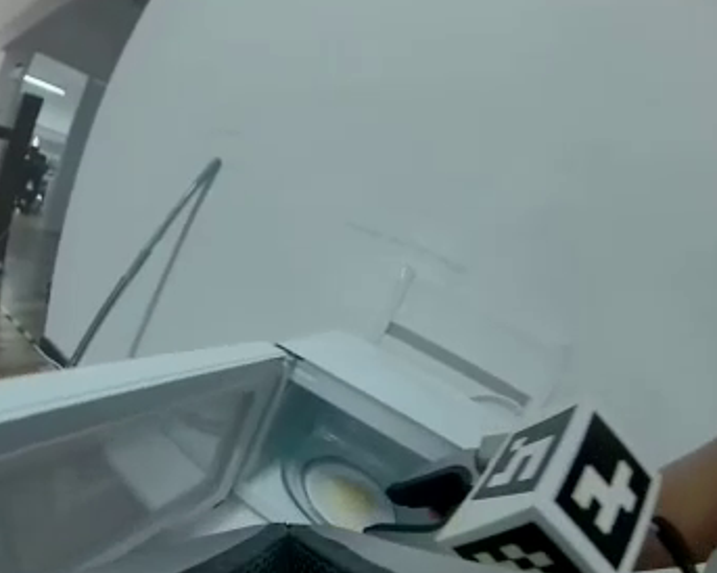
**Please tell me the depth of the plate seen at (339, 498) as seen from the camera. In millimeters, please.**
402 mm.

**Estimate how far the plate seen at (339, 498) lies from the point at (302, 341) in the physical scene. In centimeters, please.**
About 25.0 cm, straight-line.

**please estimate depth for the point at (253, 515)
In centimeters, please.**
34.0 cm or so.

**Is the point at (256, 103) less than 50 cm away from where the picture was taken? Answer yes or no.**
no

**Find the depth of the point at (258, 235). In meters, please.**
0.740 m or so.

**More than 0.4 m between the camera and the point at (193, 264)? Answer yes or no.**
yes

